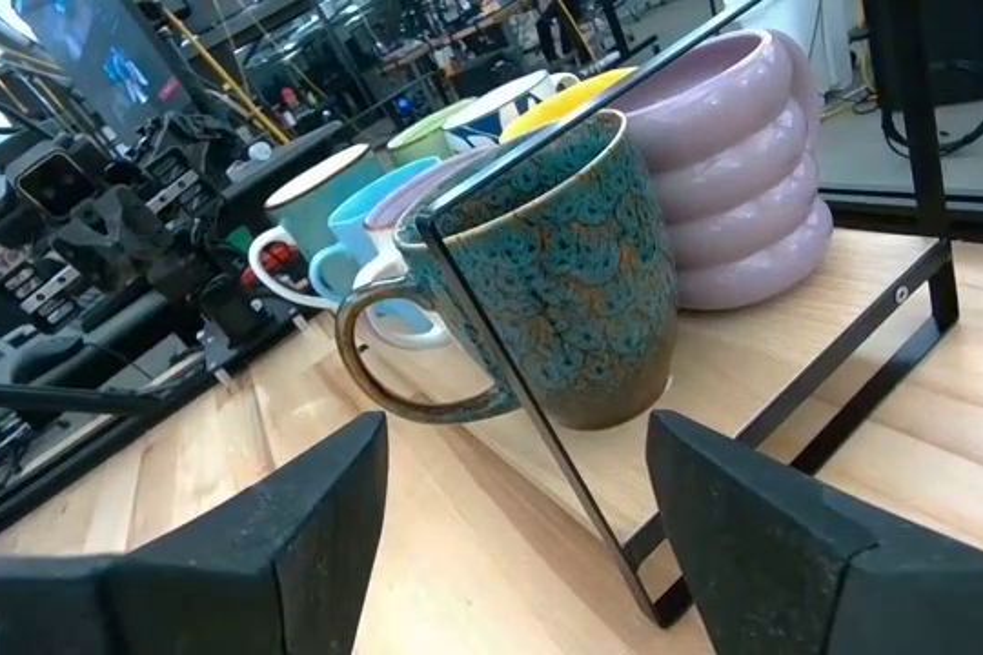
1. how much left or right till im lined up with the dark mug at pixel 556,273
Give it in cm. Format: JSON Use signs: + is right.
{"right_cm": 2.0}
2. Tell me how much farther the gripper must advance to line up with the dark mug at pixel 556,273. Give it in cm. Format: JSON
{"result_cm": 10.9}
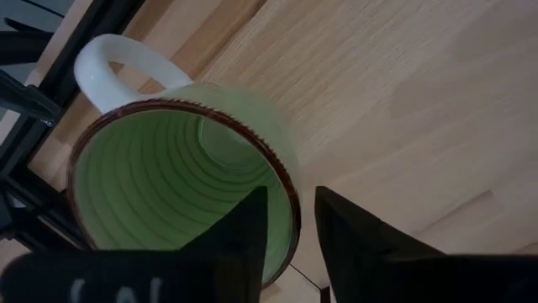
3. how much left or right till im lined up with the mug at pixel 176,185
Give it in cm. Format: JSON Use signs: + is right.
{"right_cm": -6.1}
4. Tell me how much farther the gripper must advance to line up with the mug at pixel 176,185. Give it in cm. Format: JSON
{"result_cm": 3.4}
